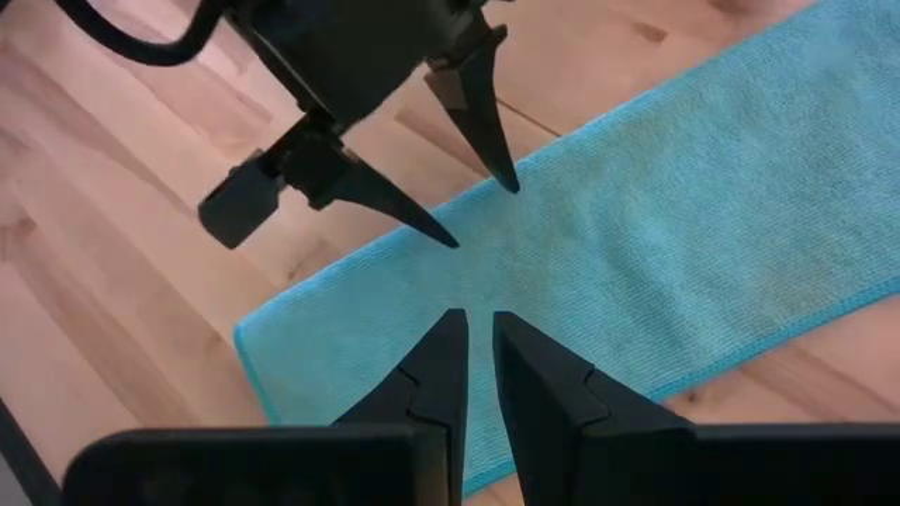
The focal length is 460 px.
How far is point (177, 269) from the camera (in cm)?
31.2
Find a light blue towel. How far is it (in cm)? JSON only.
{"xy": [695, 234], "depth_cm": 23.5}
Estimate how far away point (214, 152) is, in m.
0.328
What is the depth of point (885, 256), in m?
0.212
